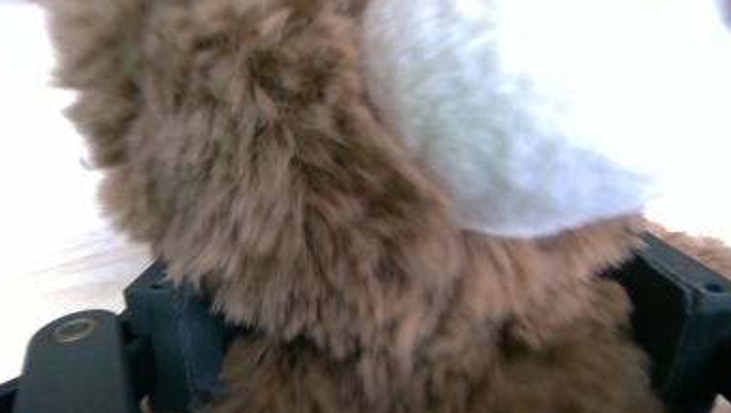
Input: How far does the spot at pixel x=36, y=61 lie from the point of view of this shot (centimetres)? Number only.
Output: 14.7
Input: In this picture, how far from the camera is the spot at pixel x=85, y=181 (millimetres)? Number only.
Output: 144
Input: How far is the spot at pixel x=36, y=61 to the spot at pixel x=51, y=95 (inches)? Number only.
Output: 0.5
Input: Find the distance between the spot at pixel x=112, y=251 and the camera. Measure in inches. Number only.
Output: 5.6
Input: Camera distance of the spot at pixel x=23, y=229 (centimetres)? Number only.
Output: 13.6
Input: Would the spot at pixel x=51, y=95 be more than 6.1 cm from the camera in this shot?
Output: Yes.
